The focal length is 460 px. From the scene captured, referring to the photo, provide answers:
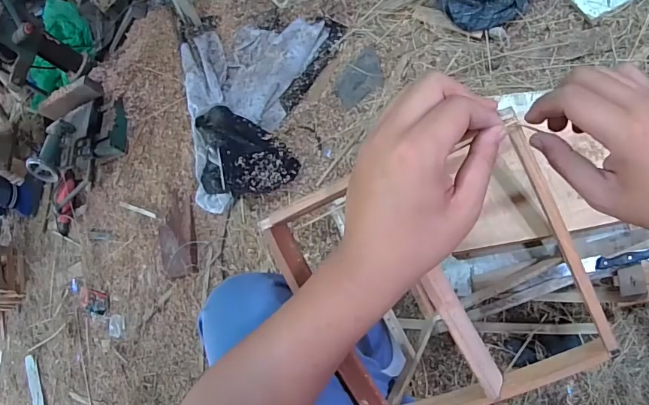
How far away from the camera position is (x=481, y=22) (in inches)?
36.58

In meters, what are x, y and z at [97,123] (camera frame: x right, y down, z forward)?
(-0.685, -0.216, 1.226)

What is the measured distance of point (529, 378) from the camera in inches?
12.90

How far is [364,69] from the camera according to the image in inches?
41.36

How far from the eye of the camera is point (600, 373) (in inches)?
27.05

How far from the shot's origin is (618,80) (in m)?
0.246

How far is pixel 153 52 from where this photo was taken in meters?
1.244

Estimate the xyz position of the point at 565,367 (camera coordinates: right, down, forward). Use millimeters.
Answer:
(186, 138, 318)

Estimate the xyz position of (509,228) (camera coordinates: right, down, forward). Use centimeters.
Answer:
(25.3, 3.7, 59.8)

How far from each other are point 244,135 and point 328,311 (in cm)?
83.0

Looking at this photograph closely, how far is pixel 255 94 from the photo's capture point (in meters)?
1.116

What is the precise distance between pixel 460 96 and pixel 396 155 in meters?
0.060

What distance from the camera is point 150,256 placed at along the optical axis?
1.207 m

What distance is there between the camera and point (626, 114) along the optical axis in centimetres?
22.9

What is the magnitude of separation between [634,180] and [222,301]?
362mm
